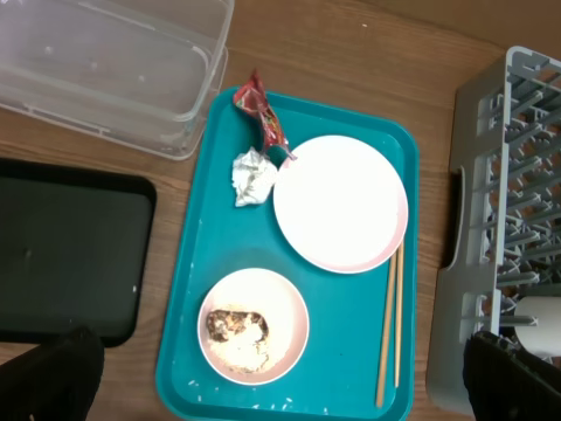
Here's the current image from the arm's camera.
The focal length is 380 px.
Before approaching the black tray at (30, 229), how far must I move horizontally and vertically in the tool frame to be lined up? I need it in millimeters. left by 286; down by 132
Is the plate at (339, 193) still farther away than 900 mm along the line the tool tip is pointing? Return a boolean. false
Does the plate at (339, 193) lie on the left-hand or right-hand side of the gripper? right
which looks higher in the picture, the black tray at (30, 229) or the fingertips the black tray at (30, 229)
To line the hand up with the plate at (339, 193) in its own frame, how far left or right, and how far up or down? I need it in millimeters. right by 73; down by 133
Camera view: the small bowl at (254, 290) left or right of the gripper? left
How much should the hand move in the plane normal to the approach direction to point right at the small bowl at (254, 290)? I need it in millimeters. left by 36; down by 207
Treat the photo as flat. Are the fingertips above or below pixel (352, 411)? above
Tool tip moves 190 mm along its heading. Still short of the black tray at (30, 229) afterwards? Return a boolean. true
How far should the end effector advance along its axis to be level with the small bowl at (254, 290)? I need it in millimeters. 290
